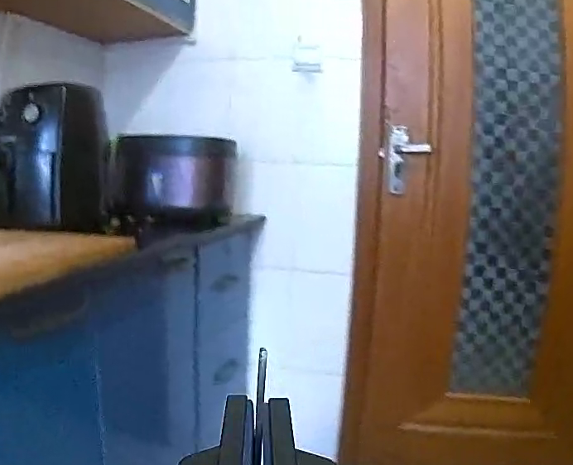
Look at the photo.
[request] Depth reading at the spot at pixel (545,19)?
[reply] 120 cm
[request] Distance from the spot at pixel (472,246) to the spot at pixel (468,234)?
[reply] 3 cm
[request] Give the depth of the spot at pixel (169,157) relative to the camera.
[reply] 115 cm
